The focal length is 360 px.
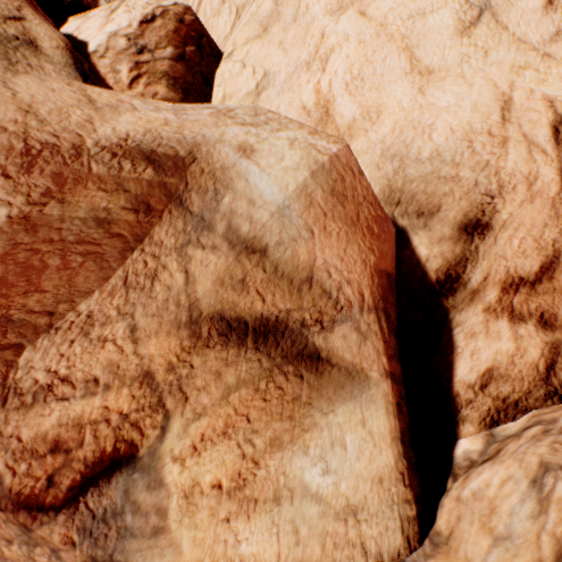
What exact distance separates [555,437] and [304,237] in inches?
124

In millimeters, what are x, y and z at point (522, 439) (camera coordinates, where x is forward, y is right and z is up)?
(4099, 2638, -1759)

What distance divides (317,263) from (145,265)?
1.93m

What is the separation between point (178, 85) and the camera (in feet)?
24.7

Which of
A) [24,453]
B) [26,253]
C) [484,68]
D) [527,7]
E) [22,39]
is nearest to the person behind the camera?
[24,453]

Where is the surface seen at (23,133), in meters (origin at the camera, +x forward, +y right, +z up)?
(3.67, -2.68, 1.52)

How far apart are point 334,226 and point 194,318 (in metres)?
1.81

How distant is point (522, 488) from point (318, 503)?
71.8 inches

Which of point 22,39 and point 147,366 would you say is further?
point 22,39

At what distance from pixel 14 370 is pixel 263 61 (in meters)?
6.65

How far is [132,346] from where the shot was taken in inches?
148

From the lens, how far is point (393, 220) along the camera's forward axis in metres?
5.35

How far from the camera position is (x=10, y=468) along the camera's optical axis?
10.5 ft

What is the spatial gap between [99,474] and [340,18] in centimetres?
791

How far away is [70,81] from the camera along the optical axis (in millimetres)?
4387

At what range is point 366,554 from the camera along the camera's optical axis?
337cm

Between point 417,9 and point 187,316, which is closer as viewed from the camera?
point 187,316

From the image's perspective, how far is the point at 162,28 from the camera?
7550 mm

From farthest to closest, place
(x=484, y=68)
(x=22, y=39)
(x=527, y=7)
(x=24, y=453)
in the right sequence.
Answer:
(x=527, y=7) > (x=484, y=68) > (x=22, y=39) > (x=24, y=453)

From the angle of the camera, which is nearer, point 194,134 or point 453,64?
point 194,134

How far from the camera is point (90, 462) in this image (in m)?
3.39

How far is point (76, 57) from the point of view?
5126 millimetres

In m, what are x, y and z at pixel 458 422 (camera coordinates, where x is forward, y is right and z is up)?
(5.08, 2.42, -1.97)
